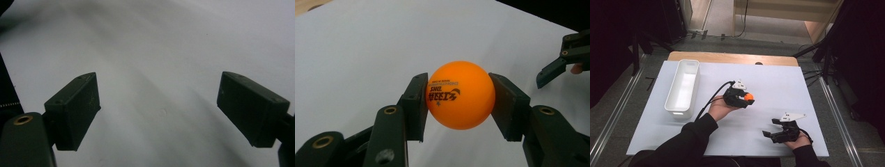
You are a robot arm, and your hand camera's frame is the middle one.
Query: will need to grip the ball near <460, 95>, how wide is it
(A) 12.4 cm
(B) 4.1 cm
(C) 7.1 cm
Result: B
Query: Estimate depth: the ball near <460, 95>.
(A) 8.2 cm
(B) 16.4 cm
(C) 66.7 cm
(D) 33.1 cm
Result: A
